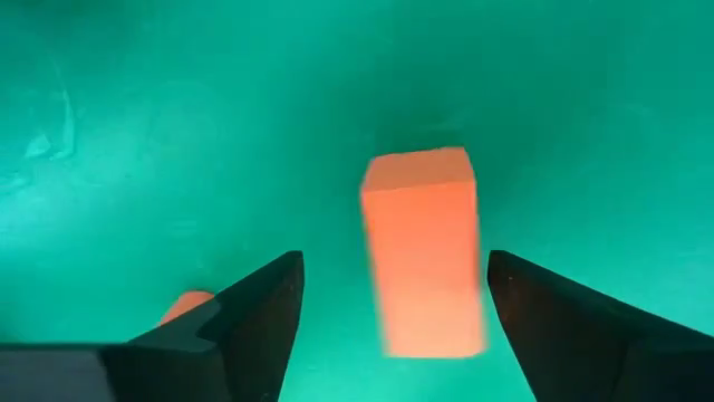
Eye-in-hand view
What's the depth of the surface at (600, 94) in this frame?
10 cm

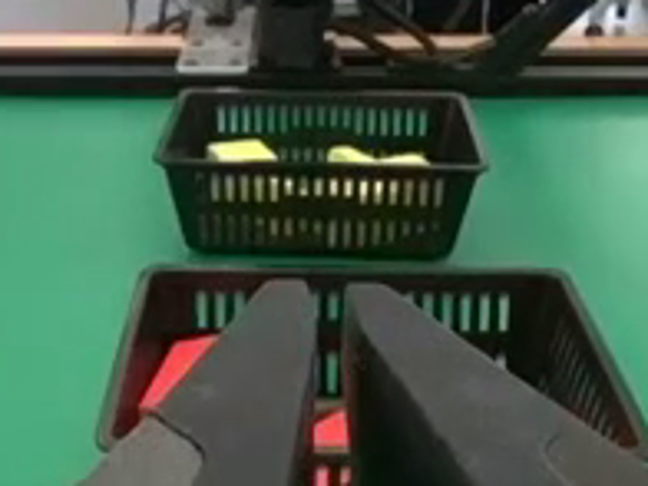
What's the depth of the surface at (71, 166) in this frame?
65 cm

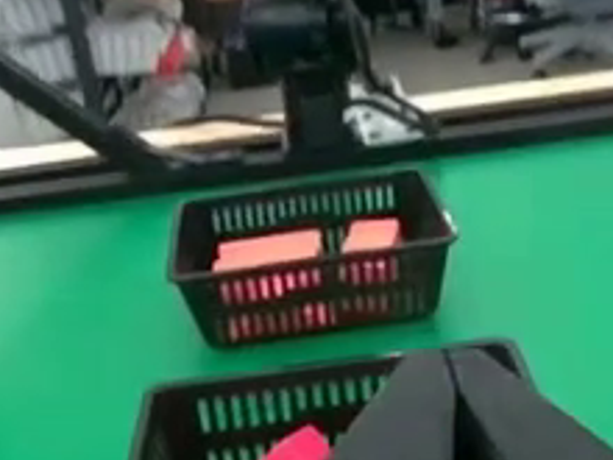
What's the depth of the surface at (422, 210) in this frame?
52 cm

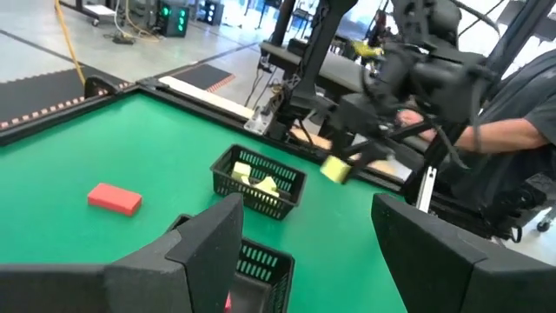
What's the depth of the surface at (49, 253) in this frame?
33 cm

